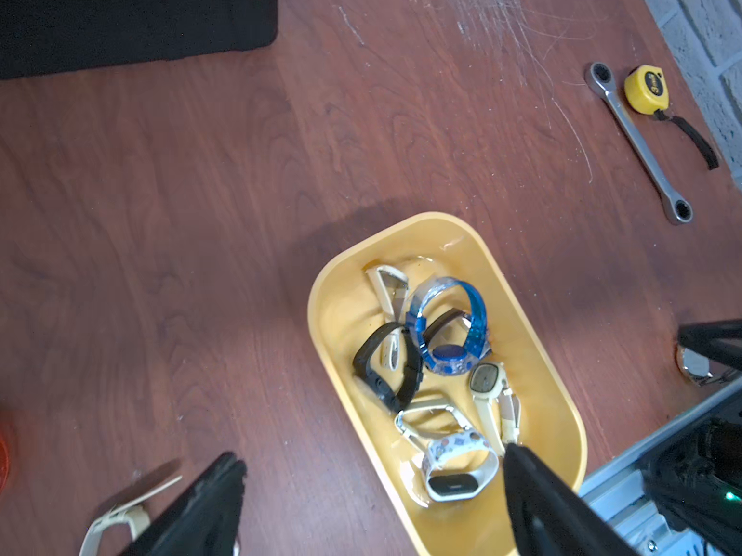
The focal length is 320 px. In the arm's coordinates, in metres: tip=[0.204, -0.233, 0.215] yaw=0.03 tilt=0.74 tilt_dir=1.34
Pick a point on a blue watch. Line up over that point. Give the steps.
Blue watch: at (449, 329)
Spot straight below the gripper: (327, 390)
Error right in the picture: about 0.114 m
Error up in the picture: about 0.052 m
Picture right, in the arm's axes = (cos(yaw), sin(yaw)) = (cos(0.03), sin(0.03)) = (1.000, 0.030)
Picture up, in the arm's axes = (-sin(yaw), cos(yaw)) = (-0.030, 1.000)
Move = error right * picture right + error up * picture up = 0.114 * (1.000, 0.030) + 0.052 * (-0.030, 1.000) = (0.112, 0.055) m
Target = tip + move = (0.204, -0.233) + (0.112, 0.055) = (0.316, -0.178) m
Distance to move = sqrt(0.112^2 + 0.055^2) = 0.125 m
Lined up before moving (within 0.02 m)? 0.125 >= 0.02, so no
